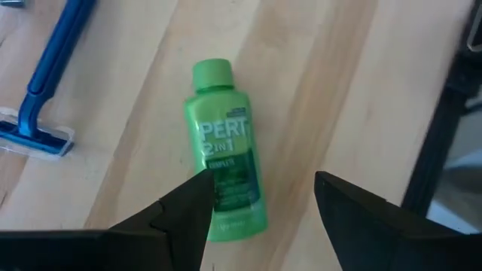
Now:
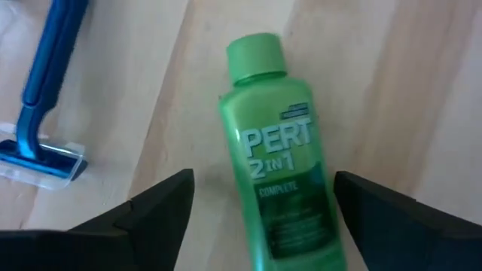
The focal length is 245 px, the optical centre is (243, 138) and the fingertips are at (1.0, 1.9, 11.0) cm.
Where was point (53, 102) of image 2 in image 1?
[52, 93]
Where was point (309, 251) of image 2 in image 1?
[240, 207]
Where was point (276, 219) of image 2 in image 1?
[219, 184]
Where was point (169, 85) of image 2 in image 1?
[146, 88]
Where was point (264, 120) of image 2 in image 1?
[215, 117]
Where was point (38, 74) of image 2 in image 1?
[44, 70]
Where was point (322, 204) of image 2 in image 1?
[251, 176]
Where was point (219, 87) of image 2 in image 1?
[184, 93]
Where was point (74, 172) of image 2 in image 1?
[64, 149]
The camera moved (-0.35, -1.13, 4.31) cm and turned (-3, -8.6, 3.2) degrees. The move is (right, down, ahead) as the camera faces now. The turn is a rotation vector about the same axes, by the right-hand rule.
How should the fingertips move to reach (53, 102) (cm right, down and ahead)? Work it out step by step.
Match in image 1: (52, 93)
Lens distortion: small
Corrected for the turn = (52, 93) rotated by (3, 8.6, -3.2) degrees = (102, 93)
Disparity in x = 102 - 53 = 49 px
Pixels from centre = 102 - 243 = -141 px
Depth = (focal length · move right - pixels from centre · move ahead) / disparity = (245 · (-0.35) - (-141) · 4.31) / 49 = (-85.75 - (-607.71)) / 49 = 521.96 / 49 = 10.7 cm
Right of the camera = (x - centre x) · depth / focal length = (53 - 243) · 10.7 / 245 = -8.3 cm
Down from the camera = (y - centre y) · depth / focal length = (102 - 138) · 10.7 / 245 = -1.6 cm
From the fingertips = (right, down, depth) - fingertips = (-8.3, -1.6, 10.7) - (1.0, 1.9, 11.0) = (-9.3, -3.5, -0.3) cm
Between the fingers? no
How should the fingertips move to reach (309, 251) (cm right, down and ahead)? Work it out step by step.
Match in image 1: (240, 207)
Lens distortion: small
Corrected for the turn = (240, 207) rotated by (3, 8.6, -3.2) degrees = (280, 193)
Disparity in y = 193 - 251 = -58 px
Pixels from centre = 193 - 138 = 55 px
Depth = (focal length · move down - pixels from centre · move ahead) / disparity = (245 · (-1.13) - 55 · 4.31) / (-58) = (-276.85 - 237.05) / (-58) = -513.9 / (-58) = 8.9 cm
Right of the camera = (x - centre x) · depth / focal length = (309 - 243) · 8.9 / 245 = 2.4 cm
Down from the camera = (y - centre y) · depth / focal length = (251 - 138) · 8.9 / 245 = 4.1 cm
From the fingertips = (right, down, depth) - fingertips = (2.4, 4.1, 8.9) - (1.0, 1.9, 11.0) = (1.4, 2.2, -2.1) cm
Between the fingers? maybe
